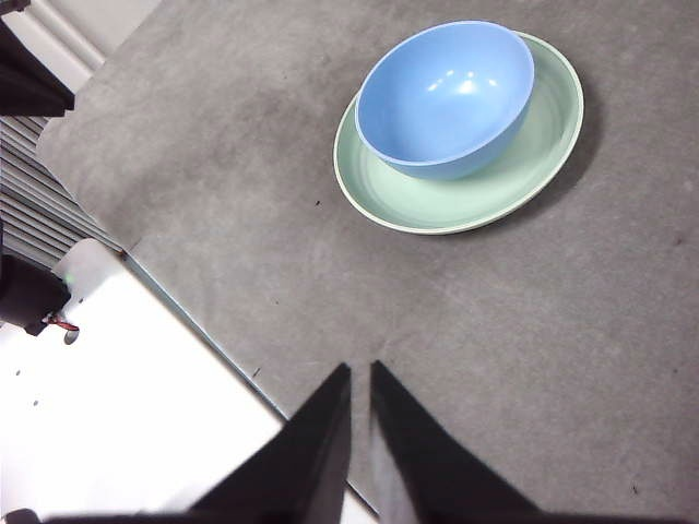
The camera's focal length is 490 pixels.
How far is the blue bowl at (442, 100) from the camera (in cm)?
38.1
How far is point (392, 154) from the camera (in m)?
0.399
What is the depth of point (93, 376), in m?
0.455
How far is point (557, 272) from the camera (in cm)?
33.5
